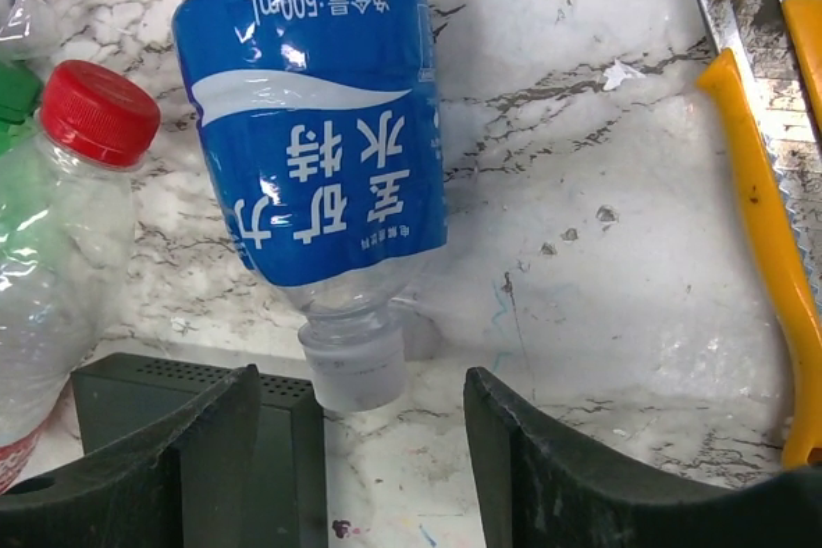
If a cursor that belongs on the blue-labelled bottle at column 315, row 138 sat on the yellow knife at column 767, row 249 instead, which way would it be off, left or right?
Right.
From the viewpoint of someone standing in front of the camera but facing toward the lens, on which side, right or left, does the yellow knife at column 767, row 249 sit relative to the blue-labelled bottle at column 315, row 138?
Left.
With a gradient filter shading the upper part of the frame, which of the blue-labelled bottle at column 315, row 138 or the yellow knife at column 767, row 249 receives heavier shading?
The blue-labelled bottle.
